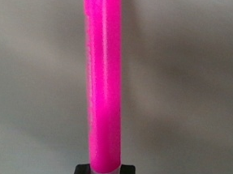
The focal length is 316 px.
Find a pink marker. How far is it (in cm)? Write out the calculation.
Pixel: (104, 79)
Endpoints: (87, 93), (120, 93)
Size in the image = 120 - 87 = 33 px
True size: about 1.4 cm
Depth = focal length * true size / size in the image = 316 * 1.4 / 33 = 13.4 cm
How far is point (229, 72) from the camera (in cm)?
15.9
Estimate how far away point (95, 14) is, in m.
0.125
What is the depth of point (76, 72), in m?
0.180
